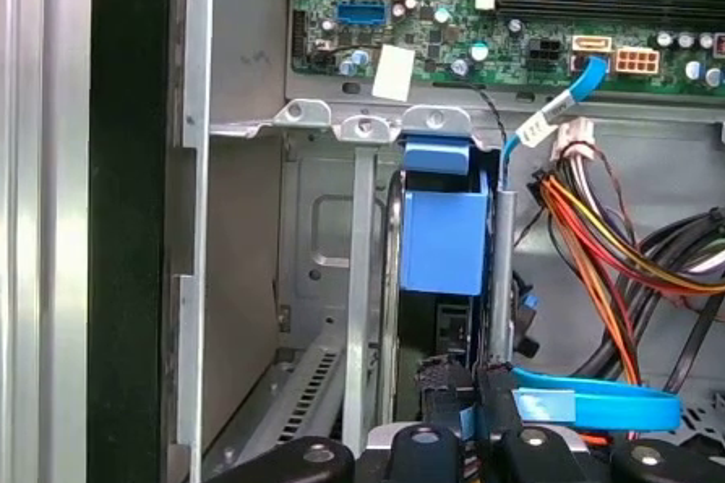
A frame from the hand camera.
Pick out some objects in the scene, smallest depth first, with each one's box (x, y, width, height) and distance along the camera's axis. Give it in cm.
1. blue plastic drive bracket: [401, 172, 89, 125]; 16.7 cm
2. blue plastic drive bracket: [513, 368, 170, 63]; 16.8 cm

